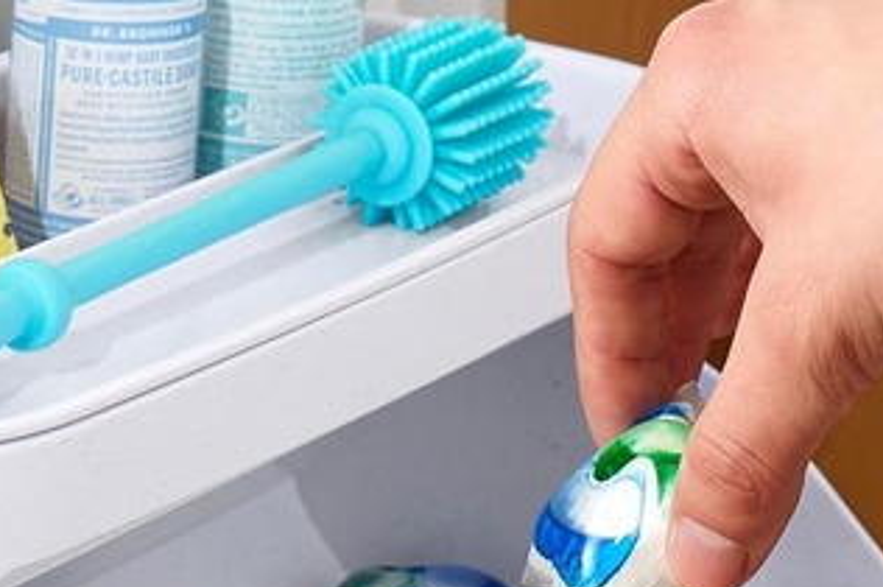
Would a 2 centimeters slot accommodate the blue brush head widthwise?
[1] No [2] Yes
Answer: [1]
